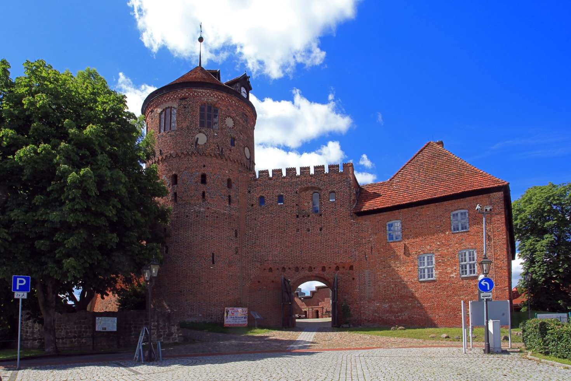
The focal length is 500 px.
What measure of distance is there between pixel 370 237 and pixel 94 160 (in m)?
16.8

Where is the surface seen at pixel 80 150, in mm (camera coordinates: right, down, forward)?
(-8084, -1589, 19797)

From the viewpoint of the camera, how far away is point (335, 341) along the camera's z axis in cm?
2234

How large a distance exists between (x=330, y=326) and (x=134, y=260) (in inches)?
554

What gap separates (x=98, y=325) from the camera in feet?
72.7

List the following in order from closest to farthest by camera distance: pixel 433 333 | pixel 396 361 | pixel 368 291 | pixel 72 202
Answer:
1. pixel 396 361
2. pixel 72 202
3. pixel 433 333
4. pixel 368 291

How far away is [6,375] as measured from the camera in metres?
14.6

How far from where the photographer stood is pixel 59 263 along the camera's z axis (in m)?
19.4

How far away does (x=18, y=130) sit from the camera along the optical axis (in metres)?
20.1

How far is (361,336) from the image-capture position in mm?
24406

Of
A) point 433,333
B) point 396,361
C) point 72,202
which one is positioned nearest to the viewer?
point 396,361

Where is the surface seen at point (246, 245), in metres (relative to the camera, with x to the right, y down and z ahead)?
(-2.54, 3.54, 32.28)

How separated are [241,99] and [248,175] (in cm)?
536

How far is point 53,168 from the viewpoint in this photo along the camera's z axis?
19516mm

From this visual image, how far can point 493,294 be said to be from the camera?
83.7ft

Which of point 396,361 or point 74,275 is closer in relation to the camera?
point 396,361

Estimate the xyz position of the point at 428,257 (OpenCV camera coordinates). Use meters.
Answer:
(7.95, 3.76, 27.91)

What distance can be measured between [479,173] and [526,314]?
10037 millimetres

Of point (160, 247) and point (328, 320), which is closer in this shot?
point (160, 247)

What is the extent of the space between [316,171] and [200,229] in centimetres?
826

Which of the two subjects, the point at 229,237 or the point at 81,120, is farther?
the point at 229,237

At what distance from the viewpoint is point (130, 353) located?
2003cm

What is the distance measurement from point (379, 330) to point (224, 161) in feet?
46.5
